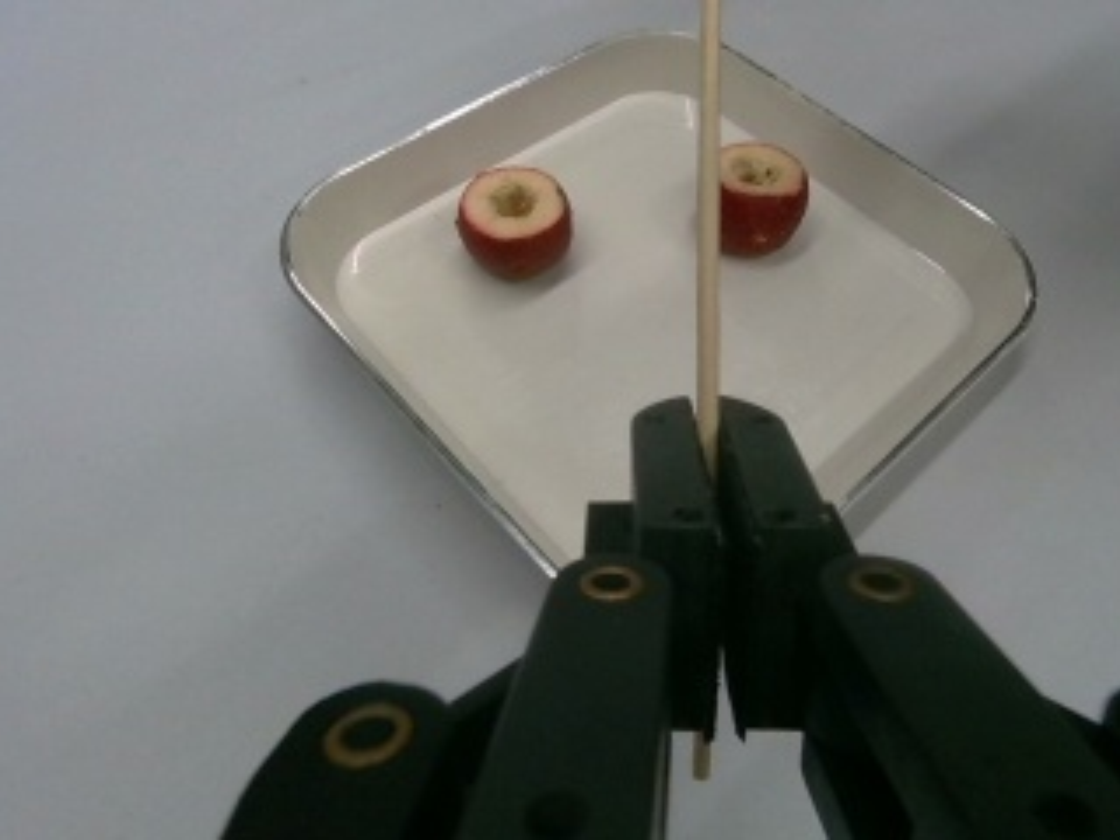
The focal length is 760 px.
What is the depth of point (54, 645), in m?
0.15
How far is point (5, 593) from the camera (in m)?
0.16
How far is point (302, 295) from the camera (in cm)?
17.6
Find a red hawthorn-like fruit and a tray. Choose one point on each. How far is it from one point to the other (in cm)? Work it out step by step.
Red hawthorn-like fruit: pixel (512, 222), depth ≈ 18.9 cm
Tray: pixel (876, 313), depth ≈ 20.4 cm
Difference across the image ≈ 9.8 cm
Depth difference = 20.4 − 18.9 = 1.5 cm
Distance = √(difference across the image² + depth difference²) = √(9.8² + 1.5²) = 9.9 cm
